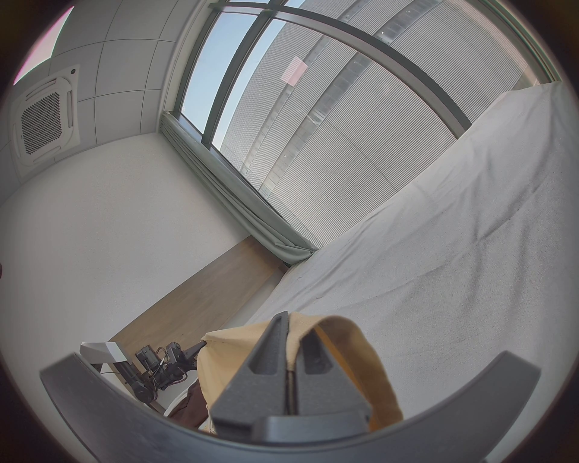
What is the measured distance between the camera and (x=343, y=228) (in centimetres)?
112.9

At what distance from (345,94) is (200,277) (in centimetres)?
155.2

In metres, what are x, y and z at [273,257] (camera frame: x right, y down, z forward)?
(-0.144, 0.228, 1.393)

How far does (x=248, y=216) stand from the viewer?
1.299 metres

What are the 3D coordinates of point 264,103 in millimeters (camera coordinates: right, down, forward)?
(-195, -1024, 1021)

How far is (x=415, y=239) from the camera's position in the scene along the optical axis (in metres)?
0.334

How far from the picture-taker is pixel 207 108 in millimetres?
1330

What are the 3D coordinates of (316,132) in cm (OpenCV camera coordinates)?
(19.0, -68.2, 95.2)

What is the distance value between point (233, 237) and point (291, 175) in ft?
2.440

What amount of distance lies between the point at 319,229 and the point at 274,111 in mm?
1002

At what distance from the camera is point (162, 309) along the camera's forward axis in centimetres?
73.2

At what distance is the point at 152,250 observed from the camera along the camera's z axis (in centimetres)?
91.1

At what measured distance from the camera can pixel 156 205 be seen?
43.29 inches

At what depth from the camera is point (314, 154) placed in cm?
103.0

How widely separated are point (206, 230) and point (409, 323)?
55.40 inches

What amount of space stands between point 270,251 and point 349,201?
2.449ft

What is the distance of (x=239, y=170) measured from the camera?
1416mm

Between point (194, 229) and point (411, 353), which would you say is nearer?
point (411, 353)

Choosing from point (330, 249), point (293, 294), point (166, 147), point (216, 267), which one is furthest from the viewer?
point (166, 147)

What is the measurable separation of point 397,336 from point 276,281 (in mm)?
1249

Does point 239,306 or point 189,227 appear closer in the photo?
point 239,306

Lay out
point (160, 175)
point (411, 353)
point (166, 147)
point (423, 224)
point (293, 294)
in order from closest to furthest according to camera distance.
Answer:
point (411, 353)
point (423, 224)
point (293, 294)
point (160, 175)
point (166, 147)

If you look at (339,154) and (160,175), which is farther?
(160,175)
